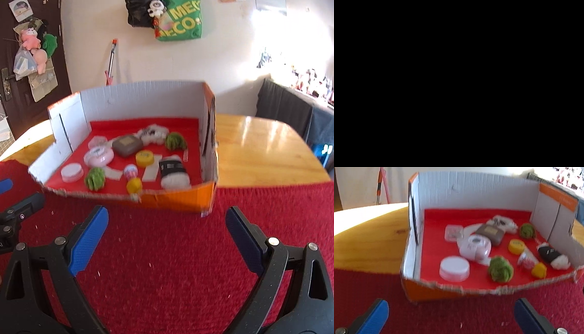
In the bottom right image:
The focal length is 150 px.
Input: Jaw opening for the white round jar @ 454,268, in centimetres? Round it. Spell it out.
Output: Four centimetres.
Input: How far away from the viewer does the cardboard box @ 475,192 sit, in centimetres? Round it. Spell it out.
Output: Thirty centimetres.
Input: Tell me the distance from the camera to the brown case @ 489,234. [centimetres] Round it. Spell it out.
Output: Twenty-six centimetres.
